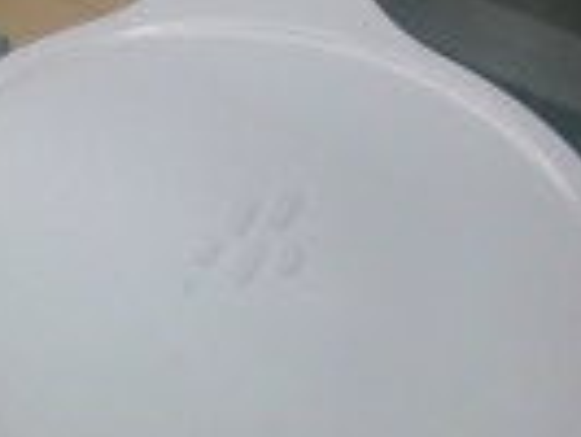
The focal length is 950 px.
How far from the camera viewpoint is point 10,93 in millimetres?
86

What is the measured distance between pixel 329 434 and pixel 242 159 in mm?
27

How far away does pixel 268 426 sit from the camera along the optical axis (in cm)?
6.7

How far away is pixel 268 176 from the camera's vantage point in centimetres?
8.4

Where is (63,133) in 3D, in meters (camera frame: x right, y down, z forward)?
(-0.020, -0.008, 0.084)

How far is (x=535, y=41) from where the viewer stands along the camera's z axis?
1.905m

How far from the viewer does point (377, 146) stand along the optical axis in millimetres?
88

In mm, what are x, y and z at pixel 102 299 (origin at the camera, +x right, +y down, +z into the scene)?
(-14, 6, 72)

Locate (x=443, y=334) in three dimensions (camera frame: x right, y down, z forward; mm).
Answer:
(11, 9, 75)

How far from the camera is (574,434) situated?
2.78 inches

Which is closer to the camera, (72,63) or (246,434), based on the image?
(246,434)

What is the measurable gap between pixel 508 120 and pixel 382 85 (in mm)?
12

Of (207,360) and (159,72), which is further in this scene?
(159,72)

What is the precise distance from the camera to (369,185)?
85 mm

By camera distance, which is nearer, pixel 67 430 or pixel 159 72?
pixel 67 430

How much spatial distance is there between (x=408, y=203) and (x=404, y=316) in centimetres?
1.2

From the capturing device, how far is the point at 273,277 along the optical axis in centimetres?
7.7

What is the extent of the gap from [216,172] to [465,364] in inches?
1.02

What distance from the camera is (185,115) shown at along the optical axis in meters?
0.088

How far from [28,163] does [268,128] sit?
0.87 inches

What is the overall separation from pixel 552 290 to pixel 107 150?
0.038m
